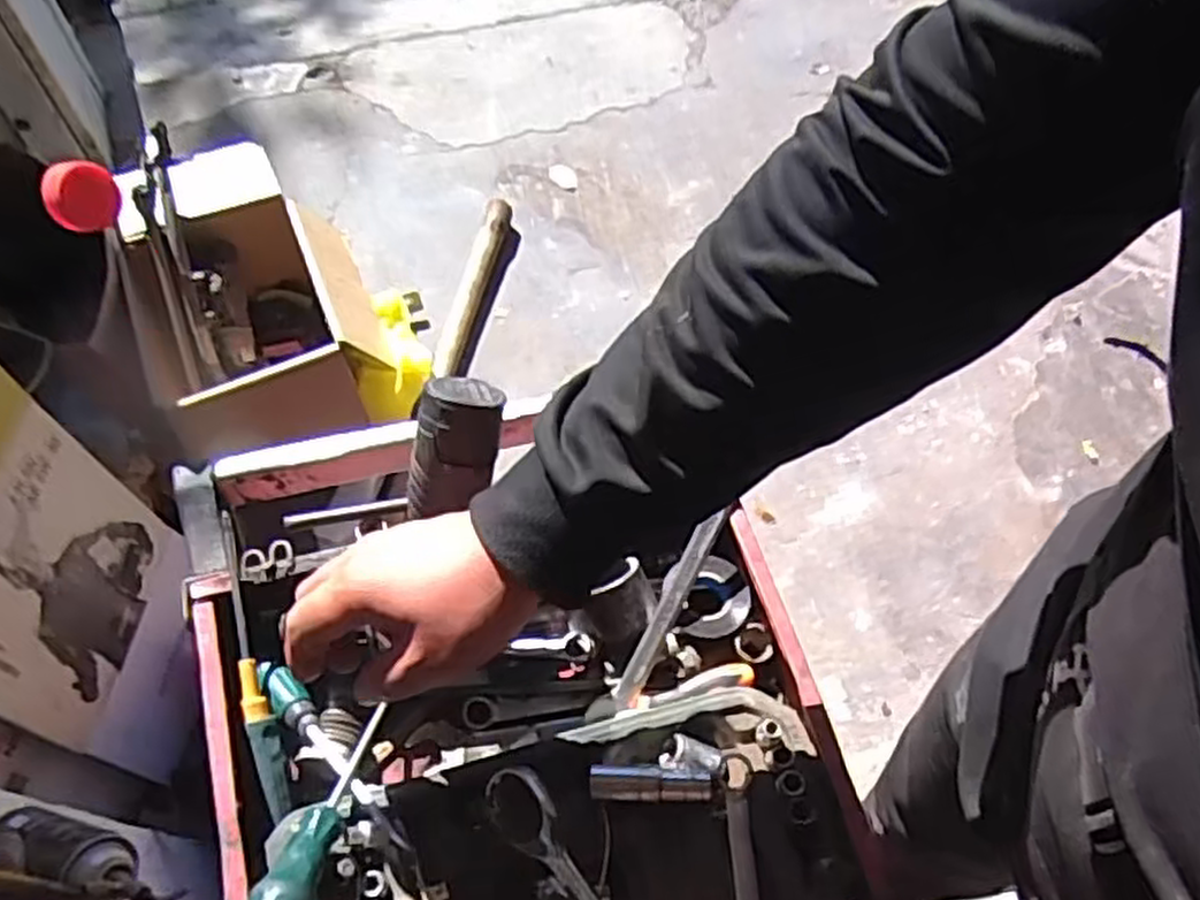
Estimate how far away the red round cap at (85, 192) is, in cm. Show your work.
Edges: (41, 196), (122, 197)
True size ≈ 5.0 cm
Apparent size = sqrt((122 - 41)^2 + (197 - 196)^2) = 81 px
Focal length ≈ 870 px
Depth = focal length * true size / apparent size = 870 * 5.0 / 81 = 53.7 cm
